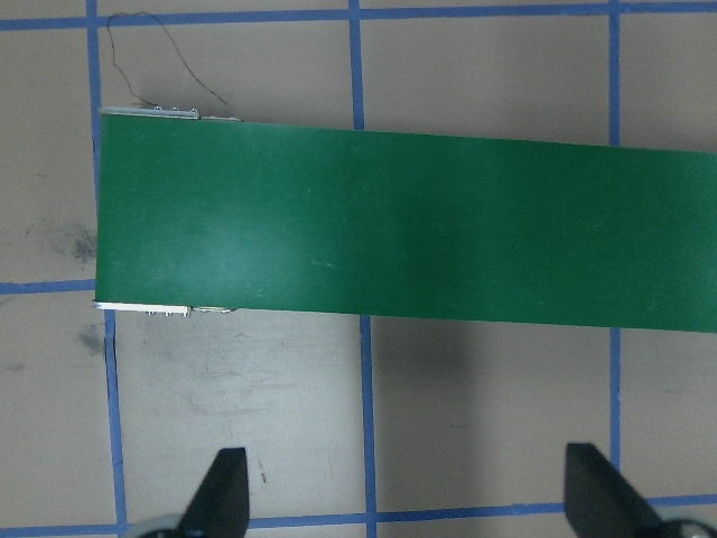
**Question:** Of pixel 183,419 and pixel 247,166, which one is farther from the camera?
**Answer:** pixel 183,419

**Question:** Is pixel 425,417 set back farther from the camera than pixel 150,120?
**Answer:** Yep

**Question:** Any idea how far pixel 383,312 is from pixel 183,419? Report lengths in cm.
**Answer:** 23.3

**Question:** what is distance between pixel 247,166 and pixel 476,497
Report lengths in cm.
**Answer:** 37.9

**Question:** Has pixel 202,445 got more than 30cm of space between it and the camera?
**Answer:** Yep

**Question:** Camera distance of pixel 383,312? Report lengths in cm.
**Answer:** 41.7

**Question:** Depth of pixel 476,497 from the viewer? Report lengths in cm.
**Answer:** 50.8

